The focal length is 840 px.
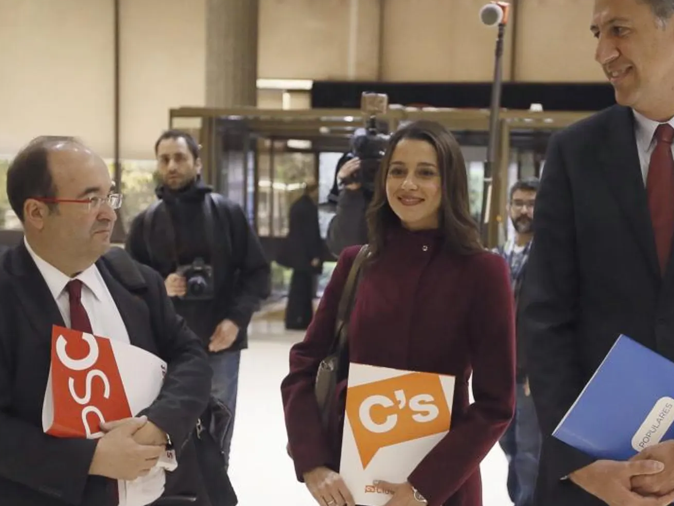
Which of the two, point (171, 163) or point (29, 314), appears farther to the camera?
point (171, 163)

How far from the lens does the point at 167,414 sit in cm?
171

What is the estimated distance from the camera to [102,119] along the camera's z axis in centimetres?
1339

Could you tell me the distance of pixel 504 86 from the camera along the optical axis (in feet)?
40.6

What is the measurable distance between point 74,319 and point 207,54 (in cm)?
983

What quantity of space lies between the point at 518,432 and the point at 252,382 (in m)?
3.57

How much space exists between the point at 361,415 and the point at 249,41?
390 inches

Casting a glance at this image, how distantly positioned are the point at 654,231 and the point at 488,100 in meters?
11.3

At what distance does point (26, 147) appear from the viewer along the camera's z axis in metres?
1.73

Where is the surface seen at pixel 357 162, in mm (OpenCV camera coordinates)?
(95, -415, 3875)

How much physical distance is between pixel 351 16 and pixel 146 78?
3.31 meters

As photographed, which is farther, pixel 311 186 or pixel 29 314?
pixel 311 186

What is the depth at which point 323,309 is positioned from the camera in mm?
2109

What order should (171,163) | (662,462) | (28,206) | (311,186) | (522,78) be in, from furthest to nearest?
1. (522,78)
2. (311,186)
3. (171,163)
4. (28,206)
5. (662,462)

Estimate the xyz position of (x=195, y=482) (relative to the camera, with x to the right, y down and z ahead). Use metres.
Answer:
(-0.30, 0.49, 1.82)

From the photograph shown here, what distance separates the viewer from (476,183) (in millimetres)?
8792

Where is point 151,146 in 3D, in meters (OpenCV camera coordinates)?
(-2.92, -1.67, 13.46)

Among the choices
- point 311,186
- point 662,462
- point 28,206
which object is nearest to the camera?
point 662,462

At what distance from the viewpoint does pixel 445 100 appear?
1260 cm

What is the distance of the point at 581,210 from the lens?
5.05ft

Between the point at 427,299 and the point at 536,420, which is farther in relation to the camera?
the point at 536,420

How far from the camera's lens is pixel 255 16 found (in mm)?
11307

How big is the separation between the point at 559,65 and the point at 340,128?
506 cm
